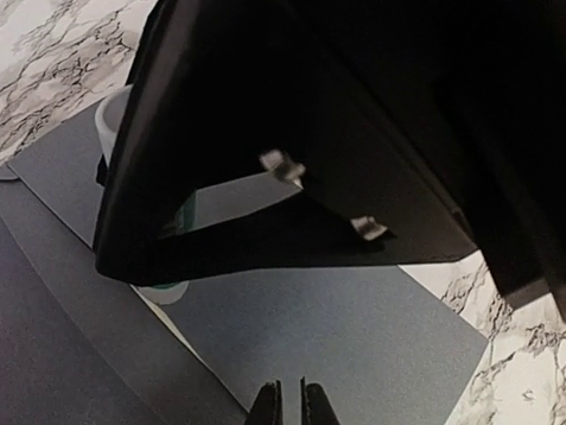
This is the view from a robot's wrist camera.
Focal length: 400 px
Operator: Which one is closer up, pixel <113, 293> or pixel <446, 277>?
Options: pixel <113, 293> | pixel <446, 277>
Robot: pixel <113, 293>
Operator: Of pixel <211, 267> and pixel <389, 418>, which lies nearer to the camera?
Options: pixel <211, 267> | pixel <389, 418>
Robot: pixel <211, 267>
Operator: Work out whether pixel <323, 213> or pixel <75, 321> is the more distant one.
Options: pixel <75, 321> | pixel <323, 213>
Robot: pixel <75, 321>
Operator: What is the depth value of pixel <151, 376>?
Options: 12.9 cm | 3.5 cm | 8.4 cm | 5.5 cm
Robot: 12.9 cm
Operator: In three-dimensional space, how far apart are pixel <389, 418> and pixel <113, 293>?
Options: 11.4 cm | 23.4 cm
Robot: 11.4 cm
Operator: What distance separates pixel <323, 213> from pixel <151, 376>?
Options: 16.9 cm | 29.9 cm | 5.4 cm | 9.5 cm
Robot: 9.5 cm
